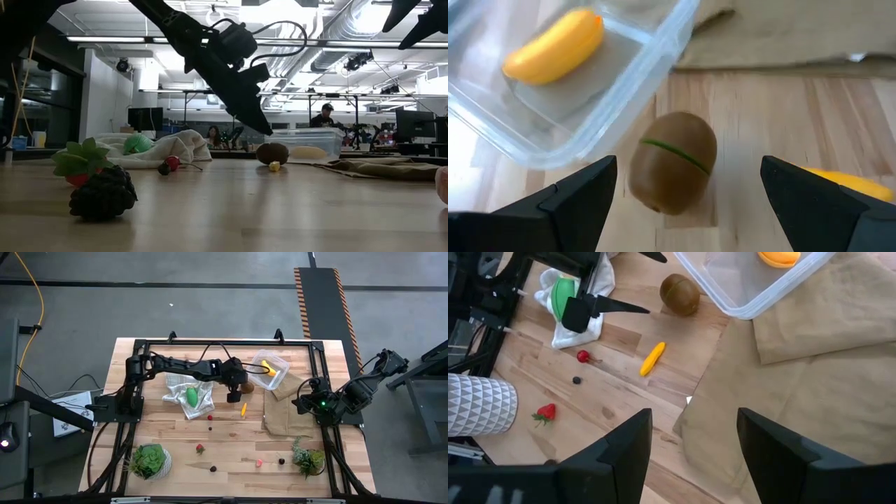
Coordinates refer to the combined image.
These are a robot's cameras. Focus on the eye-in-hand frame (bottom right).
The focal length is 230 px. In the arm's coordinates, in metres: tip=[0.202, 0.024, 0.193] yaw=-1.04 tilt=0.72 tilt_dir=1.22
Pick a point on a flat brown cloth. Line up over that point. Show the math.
Flat brown cloth: pixel (812, 392)
Going straight down, the gripper lands at: (765, 418)
Gap right in the image ≈ 0.055 m
Gap up in the image ≈ 0.030 m
Image right, in the arm's axes = (cos(yaw), sin(yaw)) = (cos(-1.04), sin(-1.04)) = (0.506, -0.862)
Image up, in the arm's axes = (-sin(yaw), cos(yaw)) = (0.862, 0.506)
Move = gap right × image right + gap up × image up = 0.055 × (0.506, -0.862) + 0.030 × (0.862, 0.506) = (0.054, -0.032) m
Target = tip + move = (0.202, 0.024) + (0.054, -0.032) = (0.256, -0.008) m
Distance to move = √(0.054² + (-0.032)²) = 0.063 m
Lined up before the move (within 0.02 m)? 0.063 ≥ 0.02, so no
